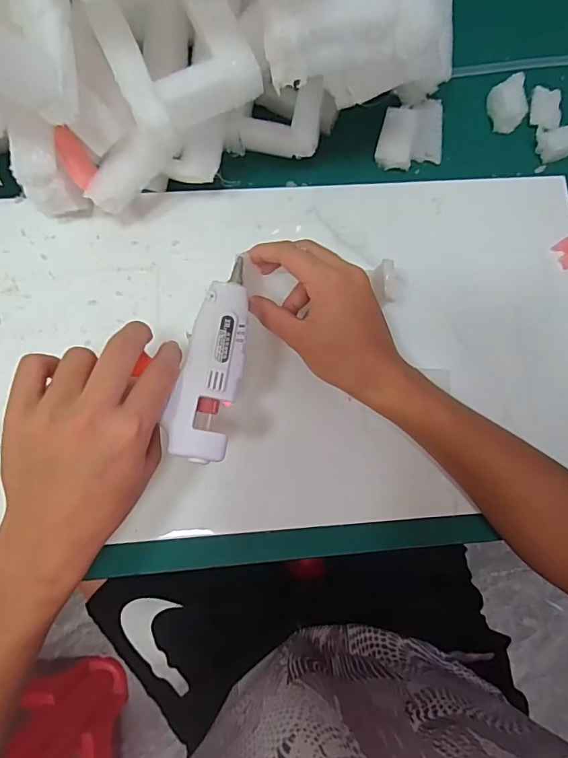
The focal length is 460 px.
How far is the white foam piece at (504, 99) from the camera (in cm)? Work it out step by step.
Endpoints: (509, 76), (509, 134)
Actual span ~ 5.4 cm
Apparent span = 134 - 76 = 58 px
Distance from the camera = focal length * actual span / apparent span = 460 * 5.4 / 58 = 42.8 cm
